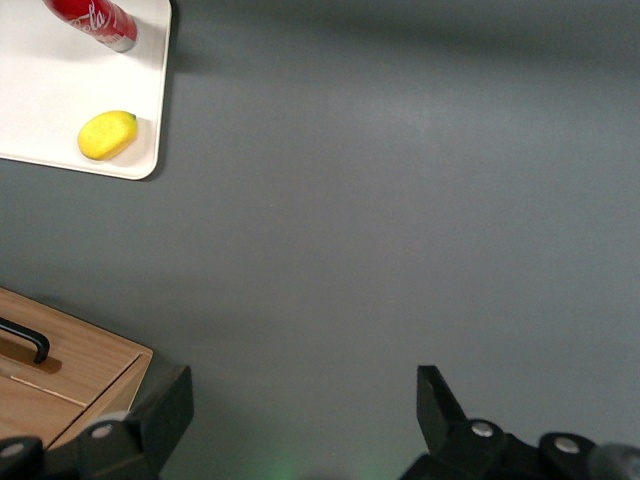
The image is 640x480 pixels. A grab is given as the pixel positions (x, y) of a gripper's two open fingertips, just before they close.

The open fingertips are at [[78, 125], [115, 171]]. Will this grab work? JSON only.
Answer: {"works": true}

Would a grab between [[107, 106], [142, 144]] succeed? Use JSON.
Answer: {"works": true}

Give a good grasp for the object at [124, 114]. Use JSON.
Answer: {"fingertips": [[88, 112], [131, 162]]}

